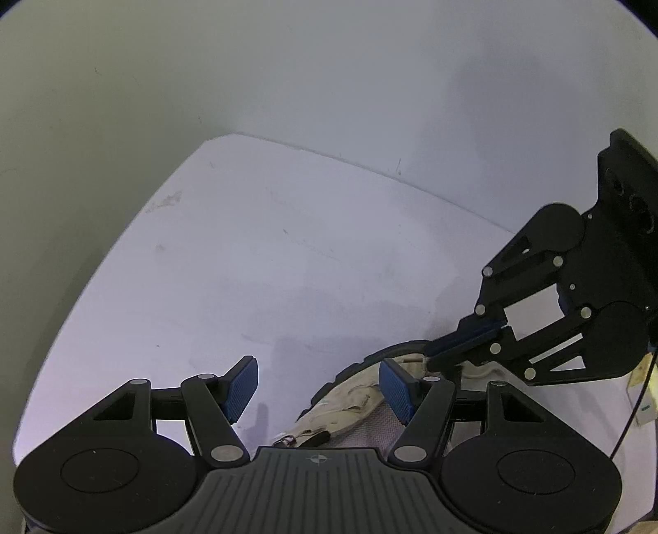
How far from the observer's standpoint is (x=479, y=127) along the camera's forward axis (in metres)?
0.327

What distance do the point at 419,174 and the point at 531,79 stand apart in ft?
0.724

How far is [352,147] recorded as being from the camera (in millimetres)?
403

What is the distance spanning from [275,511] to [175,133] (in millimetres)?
535

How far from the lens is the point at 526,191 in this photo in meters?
0.375

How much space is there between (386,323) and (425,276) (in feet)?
0.284

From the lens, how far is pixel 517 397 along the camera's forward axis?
0.077m

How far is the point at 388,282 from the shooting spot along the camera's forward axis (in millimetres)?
313

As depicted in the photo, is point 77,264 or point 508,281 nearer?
point 508,281

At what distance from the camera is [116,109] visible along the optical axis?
383 mm

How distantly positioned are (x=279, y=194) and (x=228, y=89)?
0.189m

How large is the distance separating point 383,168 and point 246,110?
21.7 cm

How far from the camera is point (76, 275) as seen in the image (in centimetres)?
64.0

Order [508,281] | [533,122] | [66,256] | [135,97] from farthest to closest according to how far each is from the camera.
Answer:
[66,256], [135,97], [533,122], [508,281]

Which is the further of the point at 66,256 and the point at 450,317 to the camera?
the point at 66,256

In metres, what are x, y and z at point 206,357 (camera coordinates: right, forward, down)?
(-0.091, 0.226, 0.053)

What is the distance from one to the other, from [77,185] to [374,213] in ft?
2.149

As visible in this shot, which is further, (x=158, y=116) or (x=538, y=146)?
(x=158, y=116)

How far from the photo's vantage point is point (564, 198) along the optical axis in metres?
0.357

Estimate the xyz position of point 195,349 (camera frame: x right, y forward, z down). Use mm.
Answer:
(-101, 227, 47)

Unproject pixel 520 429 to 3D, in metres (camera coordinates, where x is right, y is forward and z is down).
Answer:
(0.050, 0.062, 0.036)

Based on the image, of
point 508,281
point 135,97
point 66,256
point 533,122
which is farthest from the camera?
point 66,256

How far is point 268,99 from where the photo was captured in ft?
1.190
